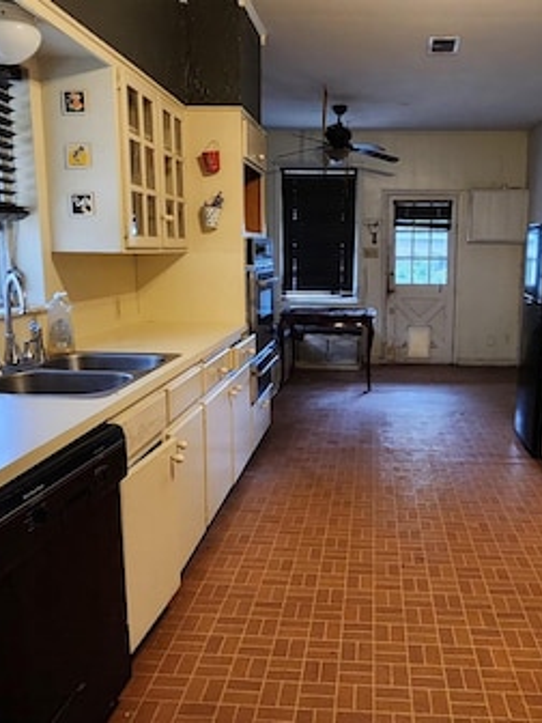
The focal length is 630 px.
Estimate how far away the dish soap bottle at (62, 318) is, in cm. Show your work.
Edge pixels: (60, 291), (60, 353)
Physical span ≈ 25.2 cm
Span in pixels = 353 − 291 = 62 px
Depth = focal length × physical span / span in pixels = 630 × 25.2 / 62 = 256.1 cm
